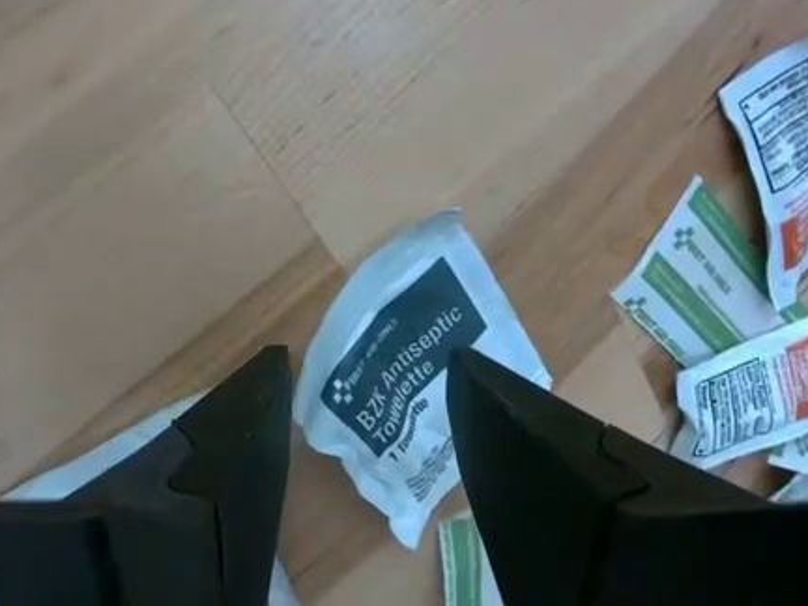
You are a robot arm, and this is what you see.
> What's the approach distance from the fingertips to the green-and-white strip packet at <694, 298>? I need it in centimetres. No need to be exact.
4 centimetres
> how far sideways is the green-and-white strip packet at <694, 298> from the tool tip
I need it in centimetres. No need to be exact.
8 centimetres right
